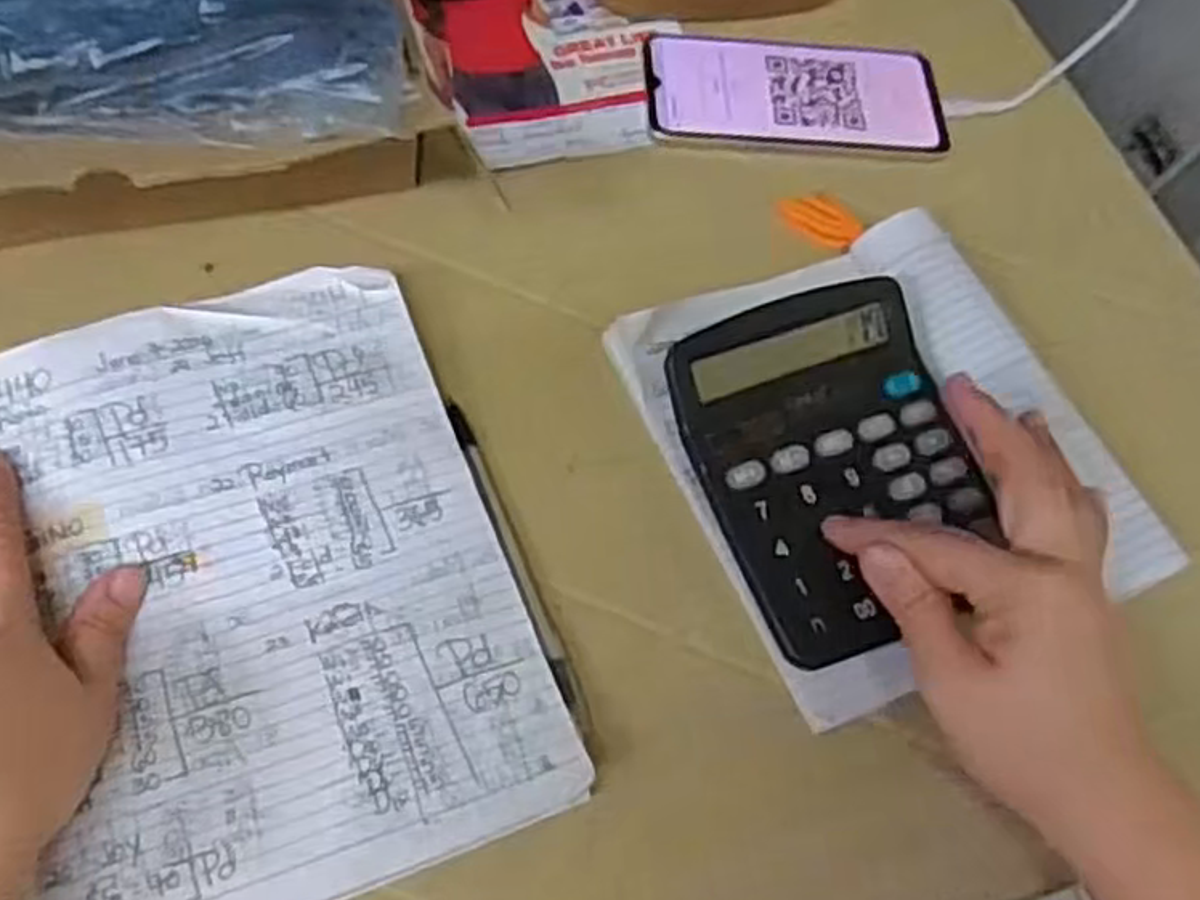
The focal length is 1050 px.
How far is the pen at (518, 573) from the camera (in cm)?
42.1
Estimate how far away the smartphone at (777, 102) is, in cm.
55.9
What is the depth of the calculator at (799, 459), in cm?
43.0
